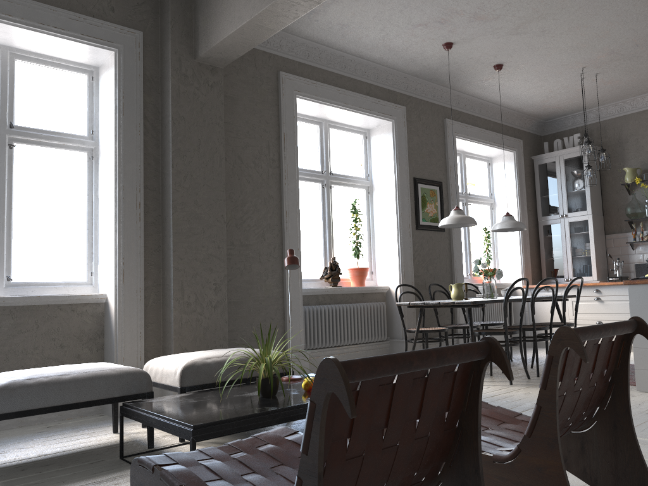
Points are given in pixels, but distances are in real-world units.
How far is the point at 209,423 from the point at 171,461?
87 cm

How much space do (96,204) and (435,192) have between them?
383cm

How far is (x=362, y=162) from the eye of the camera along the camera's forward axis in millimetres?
6620

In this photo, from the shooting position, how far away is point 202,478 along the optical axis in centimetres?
149

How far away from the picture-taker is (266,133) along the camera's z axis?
17.1ft

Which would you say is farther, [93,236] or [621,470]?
[93,236]

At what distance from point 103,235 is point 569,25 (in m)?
4.61

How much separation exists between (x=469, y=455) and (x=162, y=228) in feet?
11.8

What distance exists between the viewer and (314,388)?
1.03 m

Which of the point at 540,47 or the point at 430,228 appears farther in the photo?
the point at 430,228

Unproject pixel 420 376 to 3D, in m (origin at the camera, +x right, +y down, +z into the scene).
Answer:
(0.16, 0.30, 1.24)

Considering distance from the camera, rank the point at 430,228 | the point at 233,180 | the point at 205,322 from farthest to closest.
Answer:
the point at 430,228 → the point at 233,180 → the point at 205,322

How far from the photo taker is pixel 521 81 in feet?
22.2

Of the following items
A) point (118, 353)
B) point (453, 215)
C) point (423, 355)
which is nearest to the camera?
point (423, 355)

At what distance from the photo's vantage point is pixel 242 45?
434 centimetres

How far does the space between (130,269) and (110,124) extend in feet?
3.77

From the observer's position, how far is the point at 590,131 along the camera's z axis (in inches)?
318

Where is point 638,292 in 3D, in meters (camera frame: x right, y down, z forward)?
(2.23, 0.38, 4.30)

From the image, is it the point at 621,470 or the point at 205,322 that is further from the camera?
the point at 205,322

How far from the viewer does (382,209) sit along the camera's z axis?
6.46 m

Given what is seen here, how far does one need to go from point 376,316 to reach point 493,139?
10.5ft

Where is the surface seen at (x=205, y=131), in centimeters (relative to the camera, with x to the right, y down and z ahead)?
(-116, -91, 458)

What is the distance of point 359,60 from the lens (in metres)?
5.93
